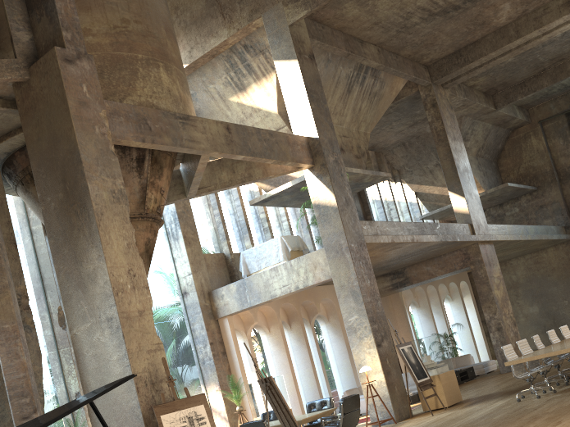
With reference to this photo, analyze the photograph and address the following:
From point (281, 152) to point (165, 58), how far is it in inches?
119

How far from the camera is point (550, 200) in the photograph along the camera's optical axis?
94.7 feet

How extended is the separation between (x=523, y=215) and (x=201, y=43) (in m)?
17.0

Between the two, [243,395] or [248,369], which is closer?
[243,395]

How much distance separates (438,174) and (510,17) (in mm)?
8616

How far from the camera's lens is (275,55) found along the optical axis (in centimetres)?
1644

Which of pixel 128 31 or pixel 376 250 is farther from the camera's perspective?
pixel 376 250

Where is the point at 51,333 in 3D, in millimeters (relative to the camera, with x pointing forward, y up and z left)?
(40013, -6761, 13145)

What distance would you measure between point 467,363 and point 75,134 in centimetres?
1684

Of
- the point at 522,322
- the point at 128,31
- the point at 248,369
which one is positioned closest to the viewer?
the point at 128,31

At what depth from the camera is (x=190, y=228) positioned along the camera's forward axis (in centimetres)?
1843

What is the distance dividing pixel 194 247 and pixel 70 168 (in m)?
8.71

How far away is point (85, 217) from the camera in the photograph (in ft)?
31.3

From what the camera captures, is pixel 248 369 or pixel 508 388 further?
pixel 248 369

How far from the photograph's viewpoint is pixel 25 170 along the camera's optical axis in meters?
12.6

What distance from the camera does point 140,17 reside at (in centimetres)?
1304

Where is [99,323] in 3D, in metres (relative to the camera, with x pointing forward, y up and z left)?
(9.36, -1.44, 2.43)

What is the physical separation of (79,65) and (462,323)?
2186cm

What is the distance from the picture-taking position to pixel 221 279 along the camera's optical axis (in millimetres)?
18800

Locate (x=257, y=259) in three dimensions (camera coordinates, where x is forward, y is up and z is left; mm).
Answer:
(17966, -1151, 675)

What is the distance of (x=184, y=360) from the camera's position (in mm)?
58235

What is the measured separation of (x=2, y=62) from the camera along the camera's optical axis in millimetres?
10162

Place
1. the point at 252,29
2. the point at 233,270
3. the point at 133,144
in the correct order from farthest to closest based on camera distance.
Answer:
the point at 233,270
the point at 252,29
the point at 133,144
